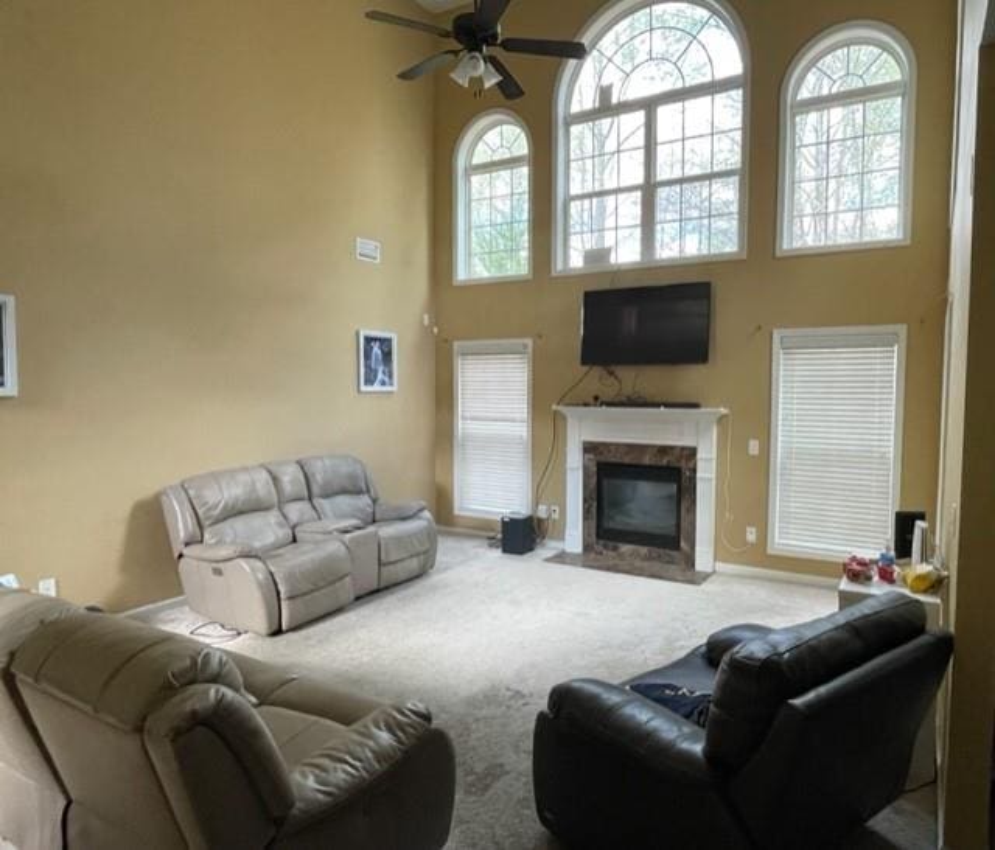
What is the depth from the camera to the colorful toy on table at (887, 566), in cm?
320.1
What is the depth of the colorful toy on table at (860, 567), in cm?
325.8
